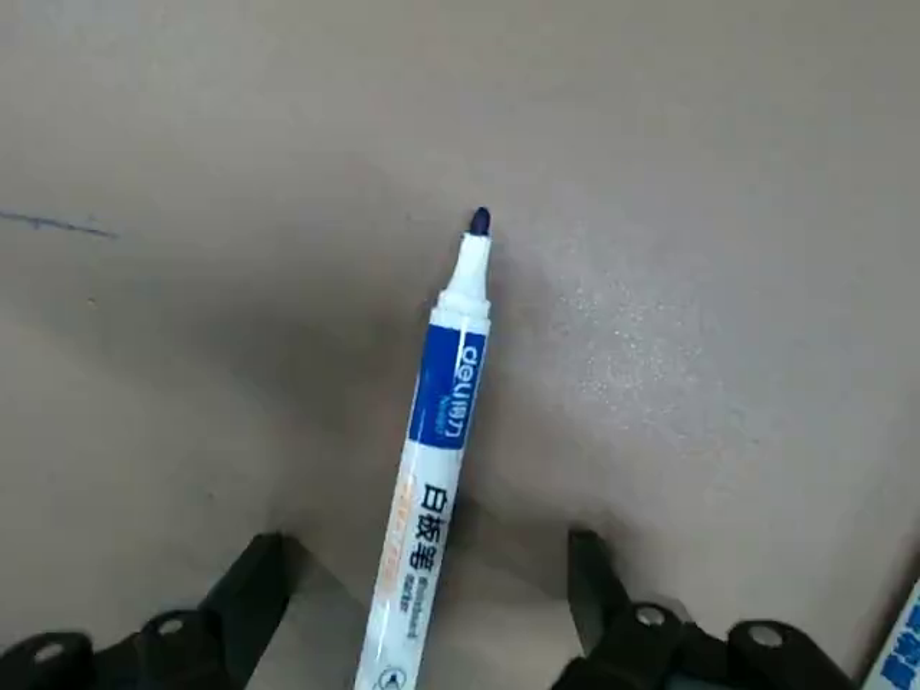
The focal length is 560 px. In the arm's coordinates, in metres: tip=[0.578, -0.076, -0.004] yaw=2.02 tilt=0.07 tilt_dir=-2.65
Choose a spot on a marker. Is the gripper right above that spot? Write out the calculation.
Marker: pixel (457, 324)
Where the gripper would land: (431, 542)
Gap right in the picture ≈ 0.008 m
Gap up in the picture ≈ 0.062 m
Picture right, in the arm's axes = (cos(yaw), sin(yaw)) = (cos(2.02), sin(2.02)) = (-0.434, 0.901)
Picture up, in the arm's axes = (-sin(yaw), cos(yaw)) = (-0.901, -0.434)
Move = gap right × picture right + gap up × picture up = 0.008 × (-0.434, 0.901) + 0.062 × (-0.901, -0.434) = (-0.059, -0.020) m
Target = tip + move = (0.578, -0.076) + (-0.059, -0.020) = (0.519, -0.096) m
Distance to move = √((-0.059)² + (-0.020)²) = 0.062 m
Lined up (within 0.02 m)? 0.062 ≥ 0.02, so no
